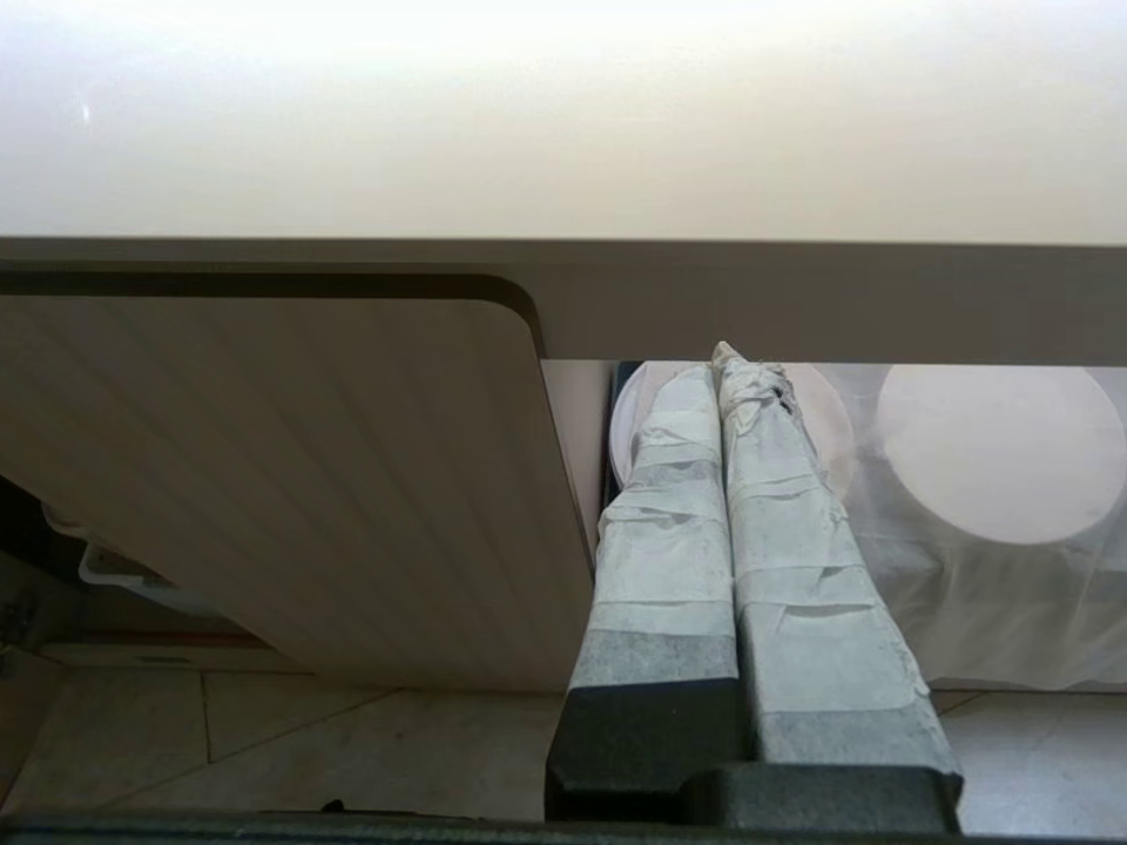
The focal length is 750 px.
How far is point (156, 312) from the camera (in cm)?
35.6
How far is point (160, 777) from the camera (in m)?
1.051
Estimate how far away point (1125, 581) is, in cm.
71.2
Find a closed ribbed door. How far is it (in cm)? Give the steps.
Pixel: (255, 470)
Opposite edges: (5, 476), (570, 498)
Size in pixels = sqrt((570 - 5)**2 + (498 - 476)**2) = 565 px
Actual size ~ 39.8 cm
Depth = focal length * actual size / size in pixels = 750 * 39.8 / 565 = 52.8 cm
